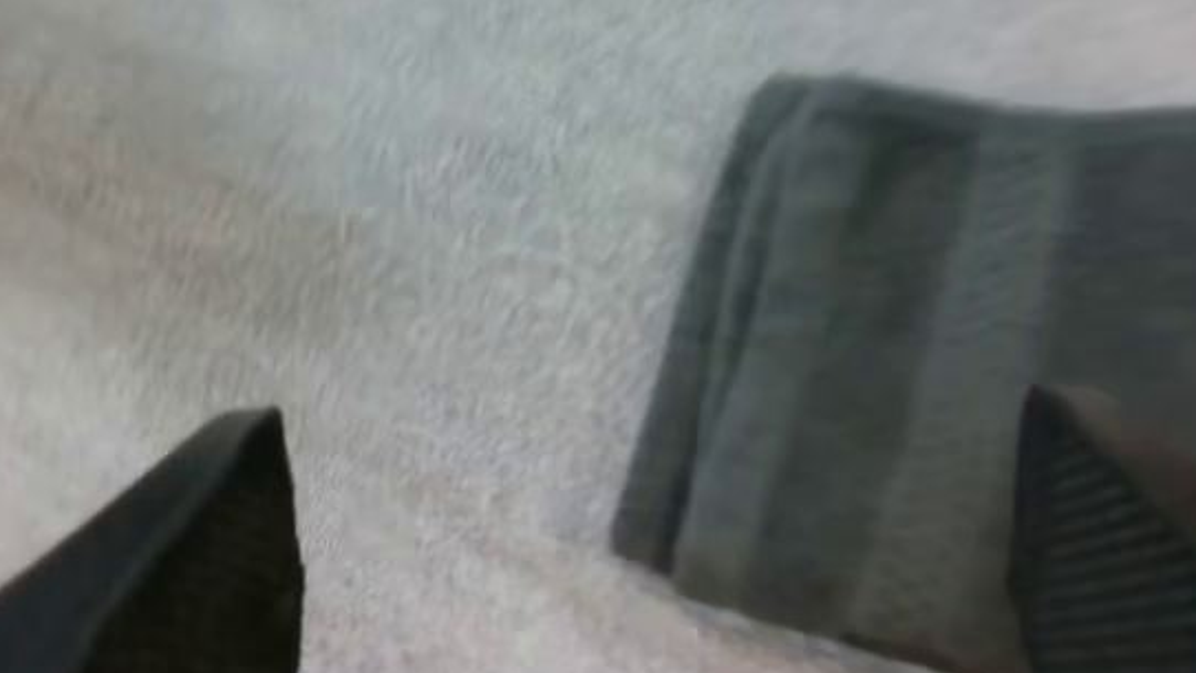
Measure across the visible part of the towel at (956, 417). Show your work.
Physical size ≈ 15.0 cm
Edges: (889, 653), (1044, 110)
Size in pixels = sqrt((1044 - 889)^2 + (653 - 110)^2) = 565 px
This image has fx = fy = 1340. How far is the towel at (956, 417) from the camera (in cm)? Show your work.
Distance = focal length * physical size / size in pixels = 1340 * 15.0 / 565 = 35.6 cm
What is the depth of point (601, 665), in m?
0.367
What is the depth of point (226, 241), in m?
0.463
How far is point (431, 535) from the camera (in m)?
0.398
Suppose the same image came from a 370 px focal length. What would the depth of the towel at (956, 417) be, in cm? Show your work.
Distance = focal length * physical size / size in pixels = 370 * 15.0 / 565 = 9.8 cm
